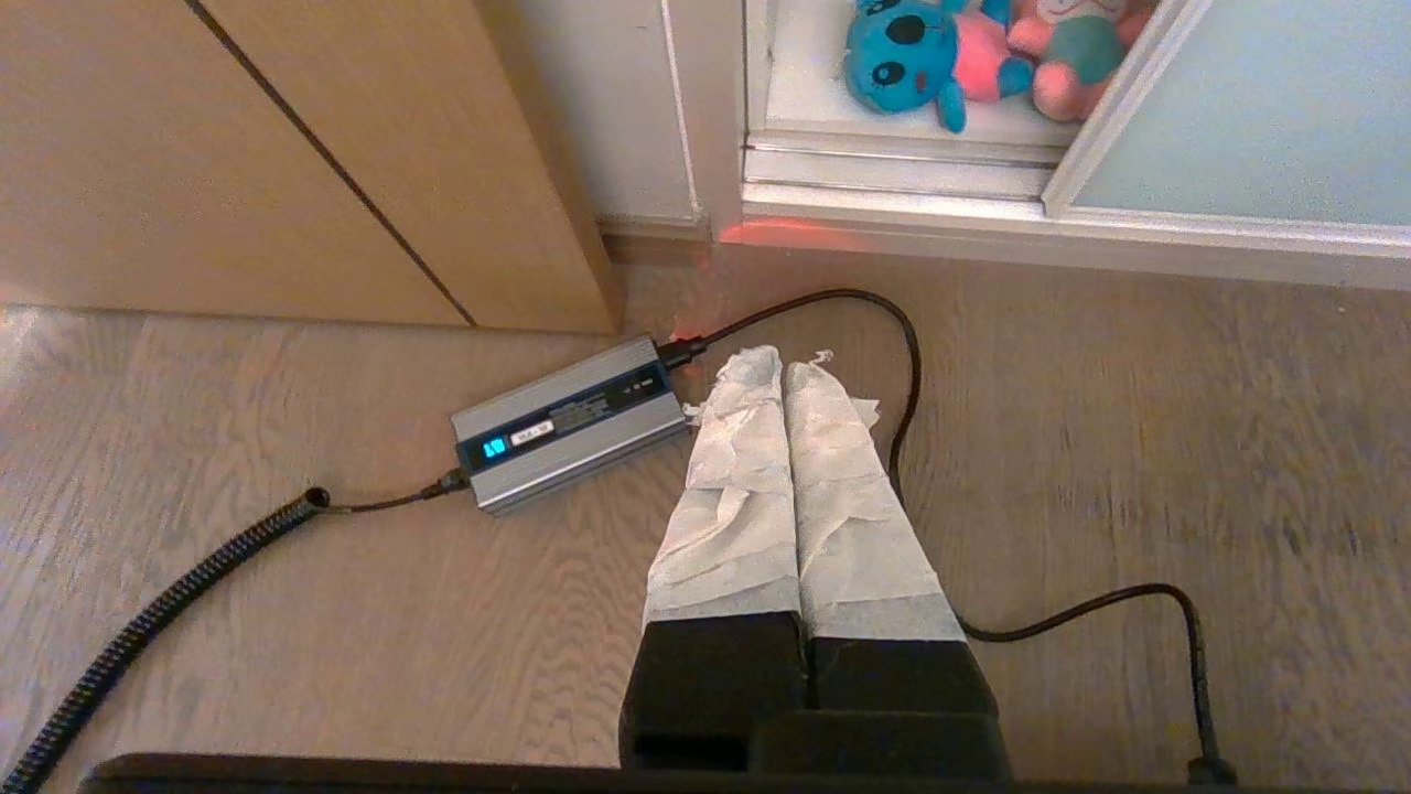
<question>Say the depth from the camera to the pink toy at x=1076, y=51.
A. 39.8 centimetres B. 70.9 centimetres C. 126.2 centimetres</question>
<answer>B.</answer>
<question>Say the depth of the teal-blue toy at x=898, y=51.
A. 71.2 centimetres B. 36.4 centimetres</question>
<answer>A.</answer>
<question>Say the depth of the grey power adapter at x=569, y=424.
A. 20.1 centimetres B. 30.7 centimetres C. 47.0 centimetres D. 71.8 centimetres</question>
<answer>D.</answer>
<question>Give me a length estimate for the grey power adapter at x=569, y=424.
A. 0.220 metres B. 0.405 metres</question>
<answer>A.</answer>
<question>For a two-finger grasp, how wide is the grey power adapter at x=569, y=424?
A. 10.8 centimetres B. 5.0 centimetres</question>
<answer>A.</answer>
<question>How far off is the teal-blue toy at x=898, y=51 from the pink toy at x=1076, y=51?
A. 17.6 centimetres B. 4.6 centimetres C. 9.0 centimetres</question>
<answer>A.</answer>
